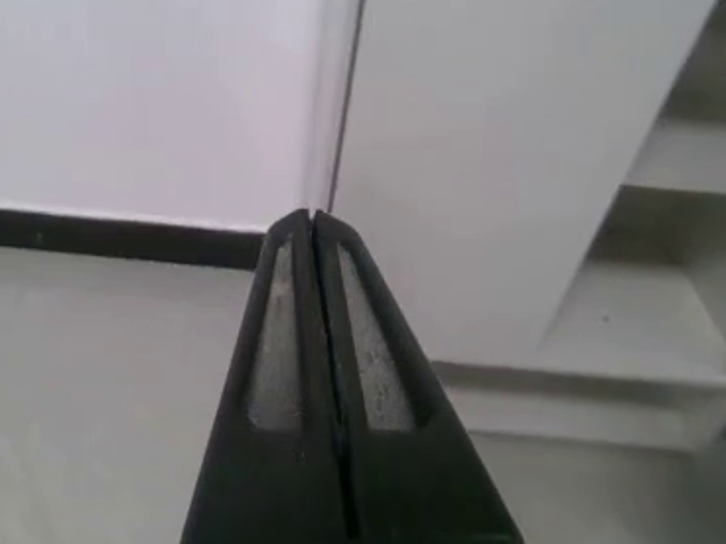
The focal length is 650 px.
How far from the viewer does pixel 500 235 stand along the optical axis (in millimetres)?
509

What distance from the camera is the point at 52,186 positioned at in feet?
2.274

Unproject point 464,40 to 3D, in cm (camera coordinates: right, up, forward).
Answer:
(5.9, 13.9, 39.6)

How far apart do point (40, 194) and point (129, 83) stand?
18.7 cm

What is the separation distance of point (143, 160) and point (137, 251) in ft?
0.412

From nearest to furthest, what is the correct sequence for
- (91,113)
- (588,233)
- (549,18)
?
(549,18), (588,233), (91,113)

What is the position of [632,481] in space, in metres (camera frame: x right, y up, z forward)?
(0.268, -0.213, 0.705)

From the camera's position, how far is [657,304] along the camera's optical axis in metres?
0.702

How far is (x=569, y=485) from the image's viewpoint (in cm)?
68.7

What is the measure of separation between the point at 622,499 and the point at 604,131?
410 millimetres

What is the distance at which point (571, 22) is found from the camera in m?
0.398

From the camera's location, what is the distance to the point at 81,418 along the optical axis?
61.9 cm

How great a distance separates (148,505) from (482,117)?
44.8cm

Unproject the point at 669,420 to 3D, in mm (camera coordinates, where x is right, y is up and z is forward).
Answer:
(321, -159, 746)

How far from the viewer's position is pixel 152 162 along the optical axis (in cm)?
68.6

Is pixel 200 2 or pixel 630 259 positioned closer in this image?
pixel 200 2

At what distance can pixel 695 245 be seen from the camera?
72.8 centimetres

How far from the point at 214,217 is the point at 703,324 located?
52.2cm

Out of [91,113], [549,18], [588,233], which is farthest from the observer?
[91,113]

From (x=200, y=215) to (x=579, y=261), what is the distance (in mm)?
415

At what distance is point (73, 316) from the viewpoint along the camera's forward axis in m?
0.691

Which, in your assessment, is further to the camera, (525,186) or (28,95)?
(28,95)

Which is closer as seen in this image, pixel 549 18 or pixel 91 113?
pixel 549 18
